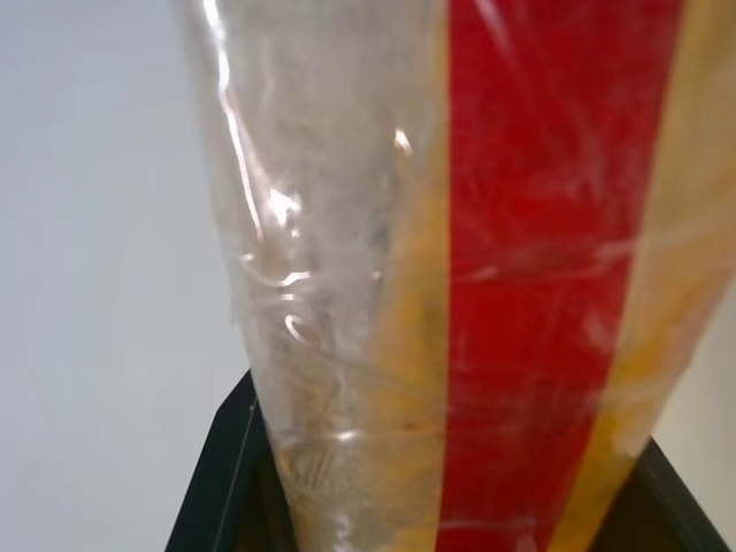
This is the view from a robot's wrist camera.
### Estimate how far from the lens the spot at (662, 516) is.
I'd estimate 6.3 centimetres.

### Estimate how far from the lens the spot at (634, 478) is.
I'd estimate 6.8 centimetres.

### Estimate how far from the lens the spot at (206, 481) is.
I'd estimate 6.0 centimetres.

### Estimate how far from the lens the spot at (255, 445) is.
I'd estimate 6.4 centimetres.

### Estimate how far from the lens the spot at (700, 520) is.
I'd estimate 6.2 centimetres.

